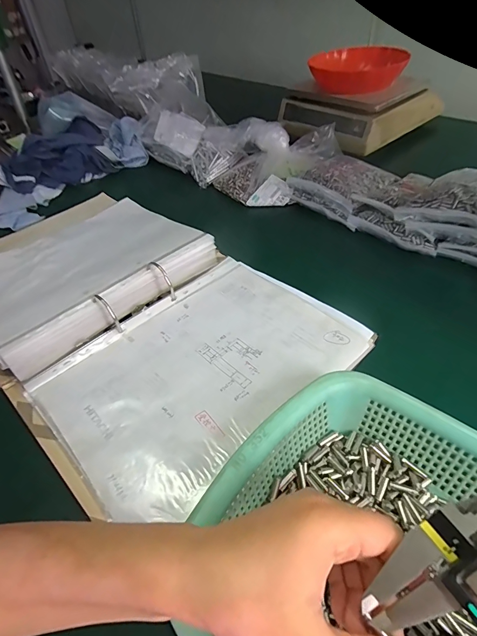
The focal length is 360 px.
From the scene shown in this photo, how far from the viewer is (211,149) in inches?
30.79

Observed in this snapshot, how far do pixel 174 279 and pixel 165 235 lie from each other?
8.7cm

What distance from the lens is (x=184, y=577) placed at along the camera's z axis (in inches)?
6.59

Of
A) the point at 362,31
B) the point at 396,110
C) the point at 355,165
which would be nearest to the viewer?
the point at 355,165

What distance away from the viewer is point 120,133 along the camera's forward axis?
0.916 meters

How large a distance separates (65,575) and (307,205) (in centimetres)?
62.2

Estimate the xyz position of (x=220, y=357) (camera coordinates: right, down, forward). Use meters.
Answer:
(-0.020, 0.044, 0.394)

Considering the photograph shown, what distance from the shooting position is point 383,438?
1.008 ft

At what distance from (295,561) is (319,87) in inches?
36.58

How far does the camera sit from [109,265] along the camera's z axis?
0.505 meters

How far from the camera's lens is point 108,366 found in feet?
1.280

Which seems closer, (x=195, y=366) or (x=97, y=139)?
(x=195, y=366)

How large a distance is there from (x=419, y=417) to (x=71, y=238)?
1.777ft

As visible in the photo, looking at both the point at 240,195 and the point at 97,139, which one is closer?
the point at 240,195

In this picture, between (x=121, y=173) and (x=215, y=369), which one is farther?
(x=121, y=173)

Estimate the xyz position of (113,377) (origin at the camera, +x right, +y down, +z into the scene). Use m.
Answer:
(-0.133, 0.063, 0.379)

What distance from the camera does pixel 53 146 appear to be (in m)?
0.796

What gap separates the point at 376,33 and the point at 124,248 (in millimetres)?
1913

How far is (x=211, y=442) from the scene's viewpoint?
32.1cm

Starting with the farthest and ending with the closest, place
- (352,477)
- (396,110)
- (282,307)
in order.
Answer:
(396,110)
(282,307)
(352,477)

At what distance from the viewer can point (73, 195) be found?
0.836 metres

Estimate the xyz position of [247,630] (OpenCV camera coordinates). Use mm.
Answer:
(4, 134, 153)

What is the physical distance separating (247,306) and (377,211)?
298 millimetres
